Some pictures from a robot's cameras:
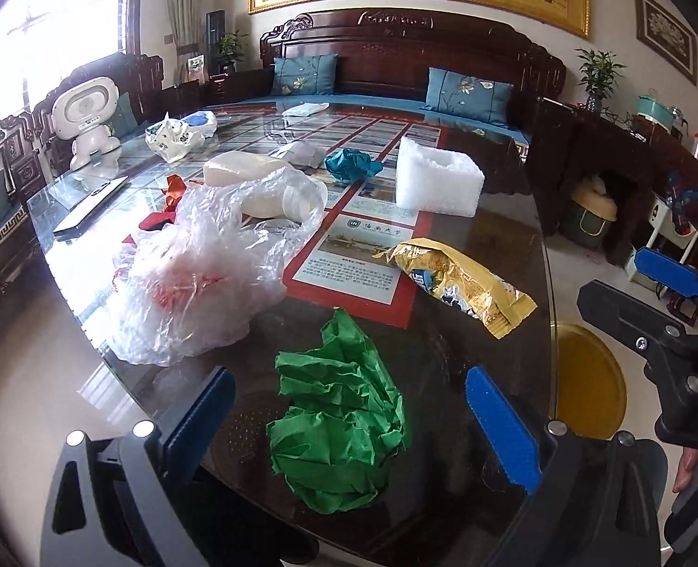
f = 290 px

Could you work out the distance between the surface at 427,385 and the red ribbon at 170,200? I'd say 27.3 centimetres.
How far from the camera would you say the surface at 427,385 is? Looks like 14.6 centimetres.
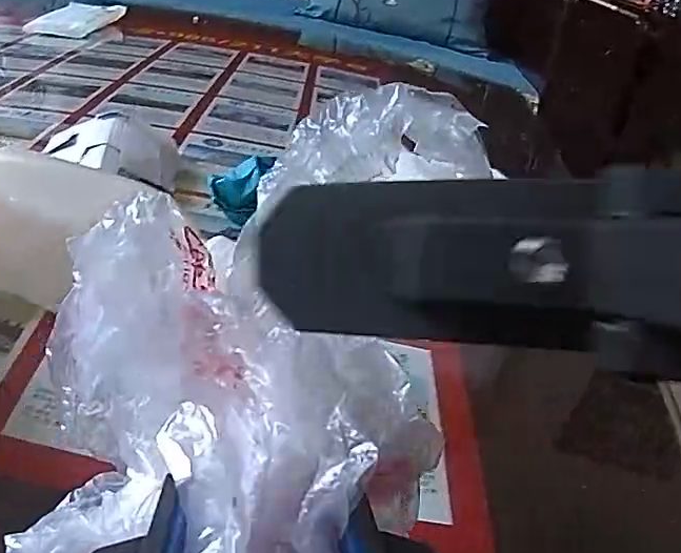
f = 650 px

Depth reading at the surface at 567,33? Roughly 121.5 centimetres from the viewpoint.
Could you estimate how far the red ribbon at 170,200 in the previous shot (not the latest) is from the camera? 23.4 centimetres or so.
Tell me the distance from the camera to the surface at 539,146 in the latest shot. Estimated at 65.3 centimetres.
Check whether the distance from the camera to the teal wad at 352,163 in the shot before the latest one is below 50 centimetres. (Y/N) Y
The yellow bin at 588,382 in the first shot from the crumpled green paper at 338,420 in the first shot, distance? My estimate is 68.5 centimetres.
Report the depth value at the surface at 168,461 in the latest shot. Somewhere near 9.7 centimetres.
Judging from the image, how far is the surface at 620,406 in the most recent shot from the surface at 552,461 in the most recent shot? 6.8 centimetres
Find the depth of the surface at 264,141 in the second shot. Estimated at 46.7 centimetres.
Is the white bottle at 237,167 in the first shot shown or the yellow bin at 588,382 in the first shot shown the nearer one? The white bottle is closer to the camera.
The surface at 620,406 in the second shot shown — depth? The surface at 620,406 in the second shot shown sits about 28.8 centimetres away.
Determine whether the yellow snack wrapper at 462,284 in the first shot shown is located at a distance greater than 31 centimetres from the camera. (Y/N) N
